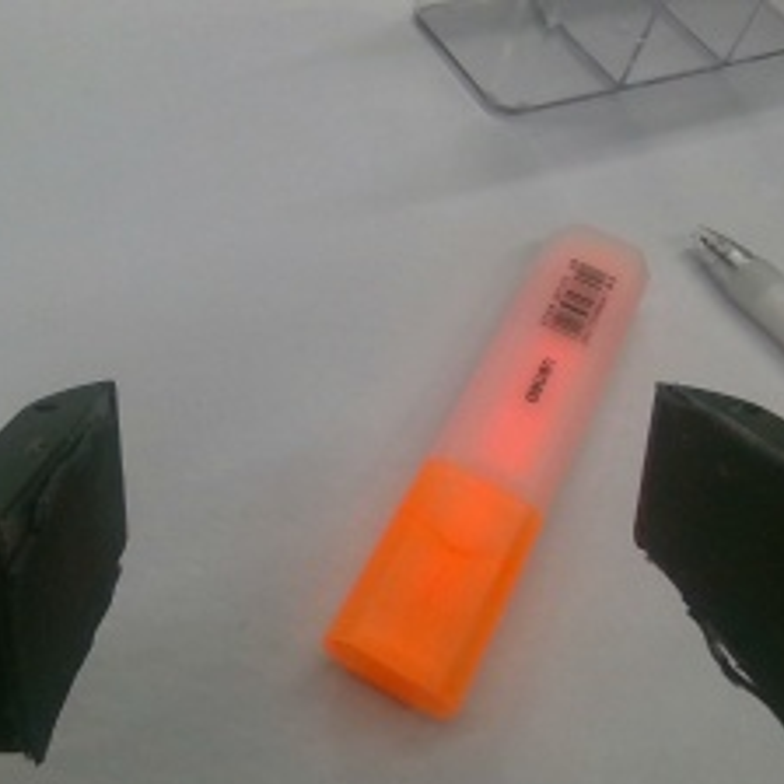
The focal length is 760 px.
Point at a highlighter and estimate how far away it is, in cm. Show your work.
Position in the image: (432, 593)
Edges: (442, 436), (555, 492)
Size in the image = sqrt((555 - 442)**2 + (492 - 436)**2) = 126 px
Actual size ~ 2.3 cm
Distance from the camera = focal length * actual size / size in the image = 760 * 2.3 / 126 = 13.9 cm
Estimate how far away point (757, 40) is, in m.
0.241
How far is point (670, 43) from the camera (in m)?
0.224
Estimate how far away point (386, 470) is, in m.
0.156
